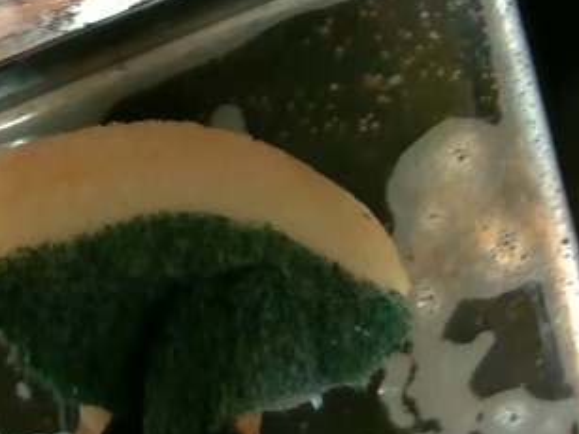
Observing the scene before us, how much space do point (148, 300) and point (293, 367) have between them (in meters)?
0.021

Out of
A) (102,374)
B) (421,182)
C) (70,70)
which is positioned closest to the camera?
(102,374)

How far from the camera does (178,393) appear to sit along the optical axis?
0.076 meters

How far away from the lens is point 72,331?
0.248 feet

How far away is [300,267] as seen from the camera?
82 mm

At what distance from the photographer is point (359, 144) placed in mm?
161

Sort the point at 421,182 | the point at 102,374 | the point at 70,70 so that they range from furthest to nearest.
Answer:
the point at 421,182 > the point at 70,70 > the point at 102,374

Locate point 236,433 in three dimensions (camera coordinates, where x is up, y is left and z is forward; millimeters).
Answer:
(-28, 7, 80)

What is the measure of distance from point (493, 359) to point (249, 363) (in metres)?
0.125

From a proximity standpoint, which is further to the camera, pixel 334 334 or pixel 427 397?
pixel 427 397

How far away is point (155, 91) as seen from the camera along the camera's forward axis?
145mm

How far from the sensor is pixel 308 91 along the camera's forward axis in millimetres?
155

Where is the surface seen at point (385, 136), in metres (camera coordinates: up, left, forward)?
(0.020, -0.023, 0.163)

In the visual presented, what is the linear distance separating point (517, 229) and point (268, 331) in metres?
0.117

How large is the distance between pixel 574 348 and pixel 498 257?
0.038 metres

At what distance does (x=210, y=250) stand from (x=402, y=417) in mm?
126

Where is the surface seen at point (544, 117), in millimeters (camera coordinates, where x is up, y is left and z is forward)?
(25, -64, 171)

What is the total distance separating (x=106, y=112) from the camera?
5.64 inches

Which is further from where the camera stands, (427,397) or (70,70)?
(427,397)

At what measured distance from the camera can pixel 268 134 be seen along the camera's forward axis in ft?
0.508

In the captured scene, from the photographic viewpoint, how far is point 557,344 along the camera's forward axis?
191 mm

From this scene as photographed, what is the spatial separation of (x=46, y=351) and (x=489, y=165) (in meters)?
0.130
